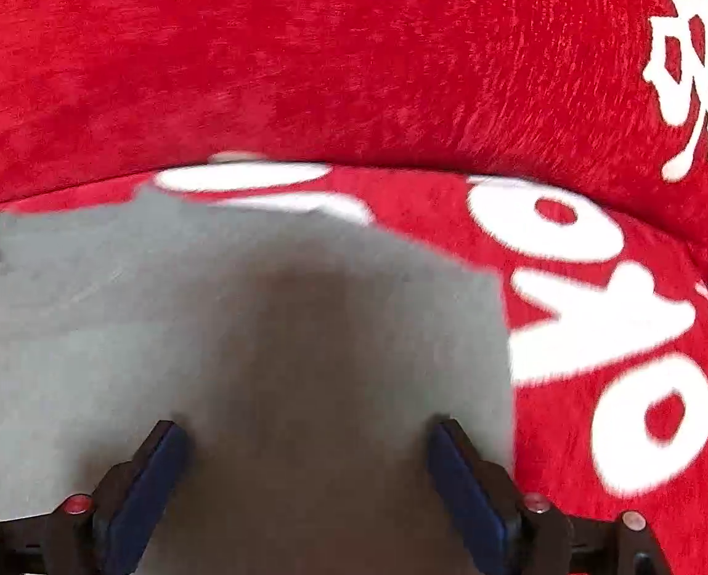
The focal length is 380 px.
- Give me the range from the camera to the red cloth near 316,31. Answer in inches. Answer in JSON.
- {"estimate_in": 5.8}
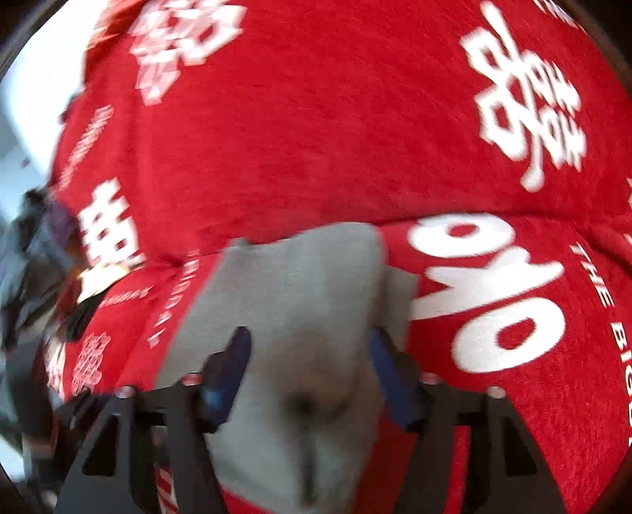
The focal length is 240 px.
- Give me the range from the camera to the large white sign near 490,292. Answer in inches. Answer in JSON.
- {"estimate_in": 7.2}
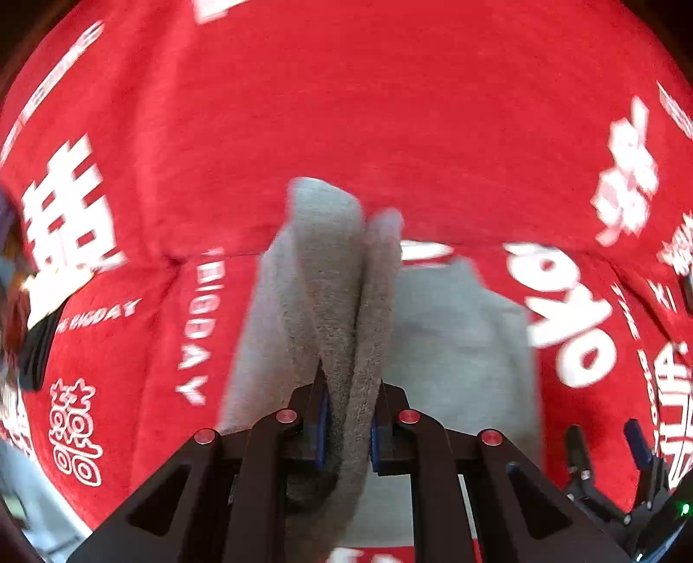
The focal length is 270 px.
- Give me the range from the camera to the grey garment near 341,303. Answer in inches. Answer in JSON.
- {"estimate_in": 4.5}
